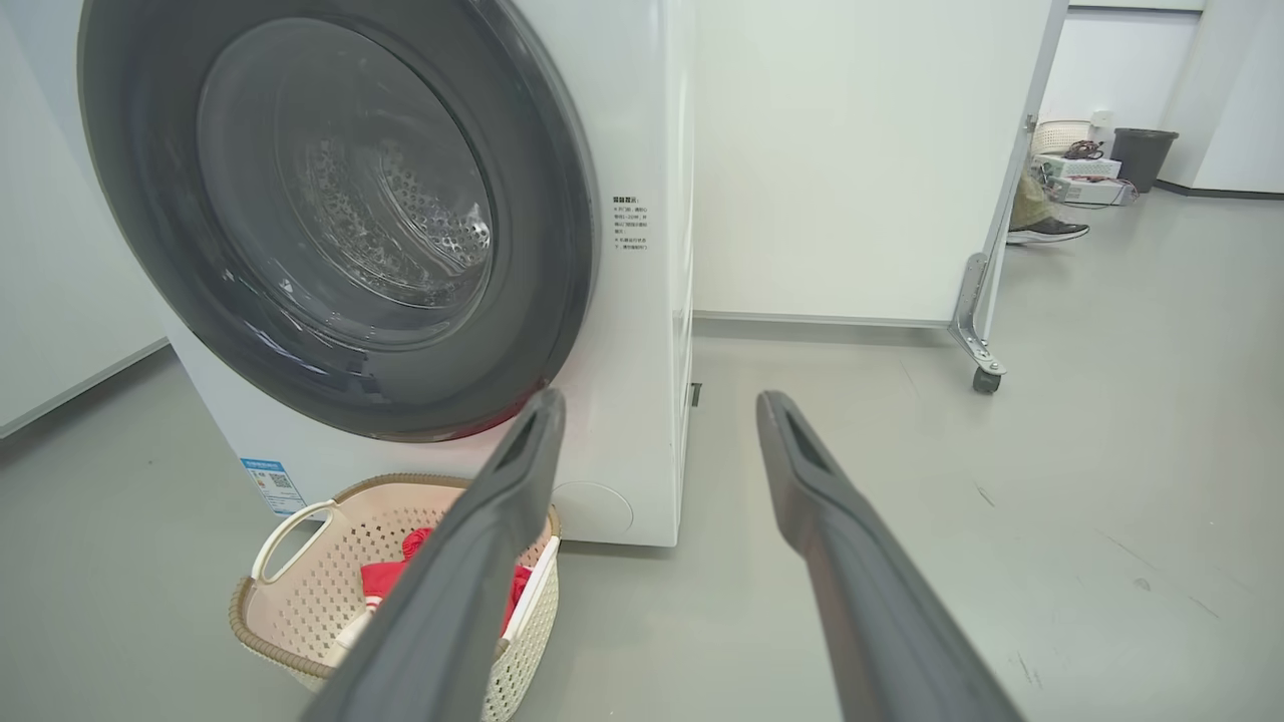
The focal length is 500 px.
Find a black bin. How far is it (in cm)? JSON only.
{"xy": [1143, 155], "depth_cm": 218.8}
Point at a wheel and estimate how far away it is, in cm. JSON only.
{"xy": [986, 381], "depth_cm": 90.0}
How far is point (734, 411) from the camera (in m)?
0.888
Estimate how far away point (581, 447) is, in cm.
52.9
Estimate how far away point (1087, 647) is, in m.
0.499
